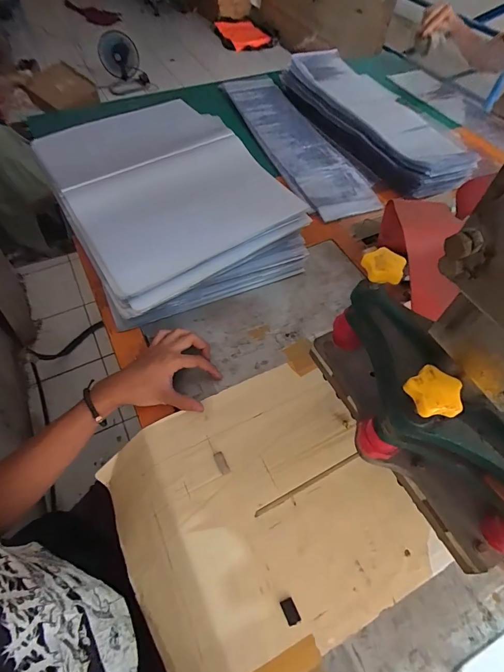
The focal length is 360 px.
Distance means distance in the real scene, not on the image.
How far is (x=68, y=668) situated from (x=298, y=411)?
339 mm

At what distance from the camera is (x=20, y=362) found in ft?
3.68

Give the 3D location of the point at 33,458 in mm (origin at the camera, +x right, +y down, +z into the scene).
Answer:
(-262, 147, 429)

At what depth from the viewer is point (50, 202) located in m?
1.49

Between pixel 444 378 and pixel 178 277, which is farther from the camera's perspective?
pixel 178 277

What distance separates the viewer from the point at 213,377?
0.52 m

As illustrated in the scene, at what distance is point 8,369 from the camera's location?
3.616ft

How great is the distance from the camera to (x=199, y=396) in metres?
0.51

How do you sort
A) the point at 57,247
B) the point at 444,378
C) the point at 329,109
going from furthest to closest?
the point at 57,247 > the point at 329,109 > the point at 444,378

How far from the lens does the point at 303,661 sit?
1.165 feet

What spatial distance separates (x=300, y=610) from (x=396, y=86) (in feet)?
4.54

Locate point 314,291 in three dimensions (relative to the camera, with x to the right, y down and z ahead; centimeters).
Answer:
(10.9, -7.8, 62.6)

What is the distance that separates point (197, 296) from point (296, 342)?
6.99 inches

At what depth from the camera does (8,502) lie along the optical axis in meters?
0.41

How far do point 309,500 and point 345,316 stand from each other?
9.00 inches

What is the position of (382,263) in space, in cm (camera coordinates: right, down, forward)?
(11.4, -6.3, 31.2)

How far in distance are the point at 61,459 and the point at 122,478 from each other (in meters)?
0.09

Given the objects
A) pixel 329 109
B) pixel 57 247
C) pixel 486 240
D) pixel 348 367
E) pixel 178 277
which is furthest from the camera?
pixel 57 247

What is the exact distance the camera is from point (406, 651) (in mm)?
362

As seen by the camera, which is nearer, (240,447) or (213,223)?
(240,447)

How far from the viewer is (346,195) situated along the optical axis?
29.03 inches

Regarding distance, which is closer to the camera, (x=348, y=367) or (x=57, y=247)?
(x=348, y=367)

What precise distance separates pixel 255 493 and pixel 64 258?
5.171 ft
